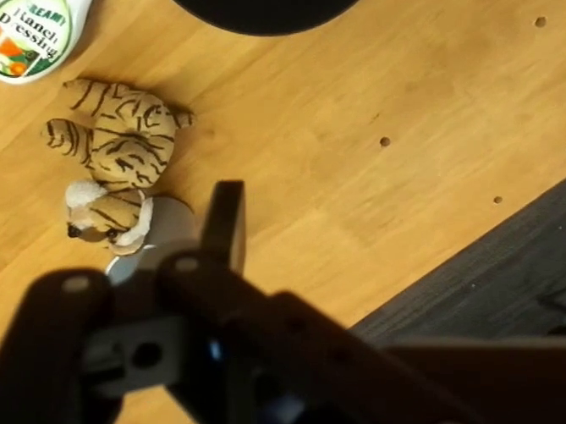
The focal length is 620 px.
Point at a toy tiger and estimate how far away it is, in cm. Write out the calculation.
Location: (123, 147)
Edges: (44, 133), (153, 184)
Size in the image = √((153 - 44)² + (184 - 133)²) = 120 px
True size ≈ 8.5 cm
Distance = focal length × true size / size in the image = 620 × 8.5 / 120 = 43.9 cm
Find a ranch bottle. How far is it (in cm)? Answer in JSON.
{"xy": [30, 26], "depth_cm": 42.1}
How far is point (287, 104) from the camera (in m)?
0.515
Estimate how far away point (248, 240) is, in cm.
58.1
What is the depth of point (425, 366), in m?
0.093
